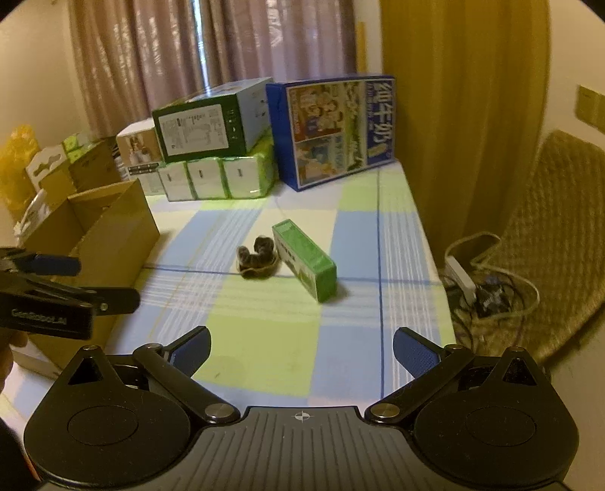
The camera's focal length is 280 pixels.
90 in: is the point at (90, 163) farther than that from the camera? no
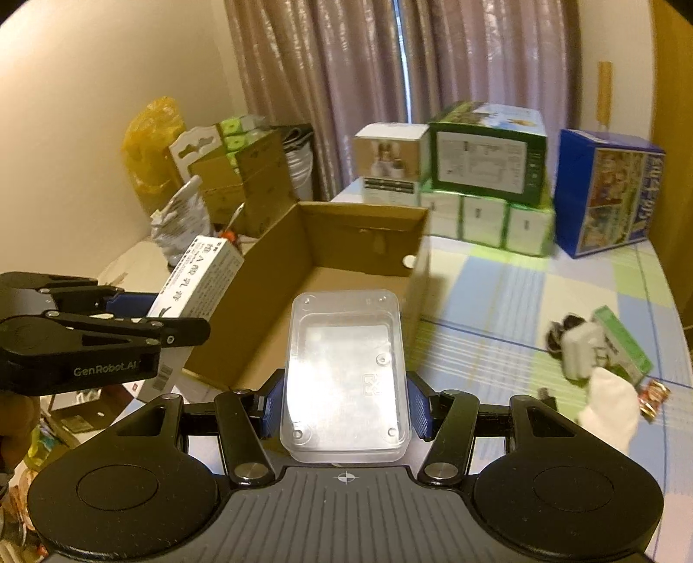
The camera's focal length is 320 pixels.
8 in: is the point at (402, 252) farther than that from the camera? yes
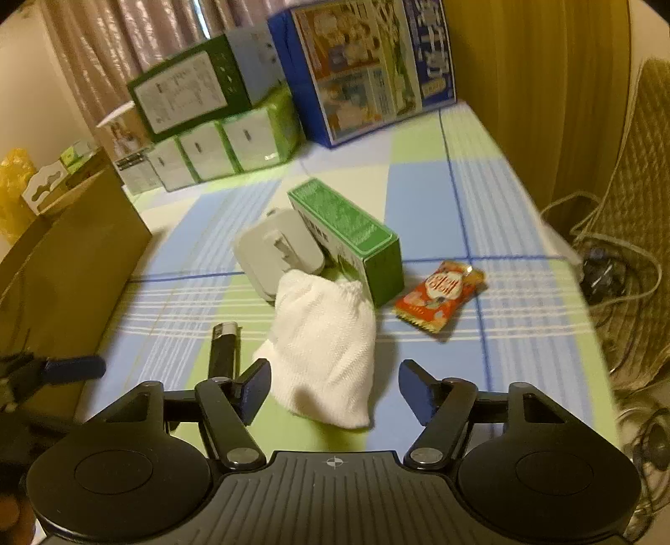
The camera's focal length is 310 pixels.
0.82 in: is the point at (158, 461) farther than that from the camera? yes
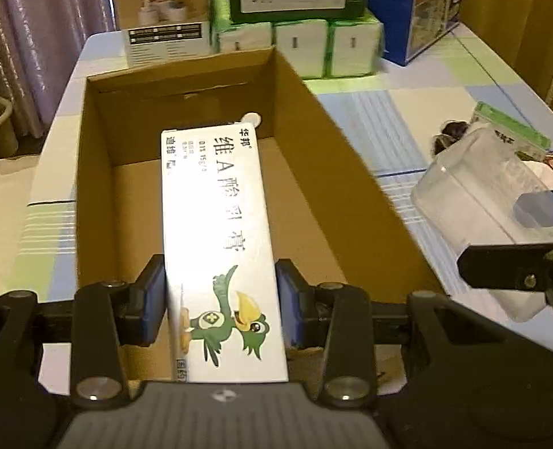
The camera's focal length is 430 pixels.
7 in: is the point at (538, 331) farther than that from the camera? yes
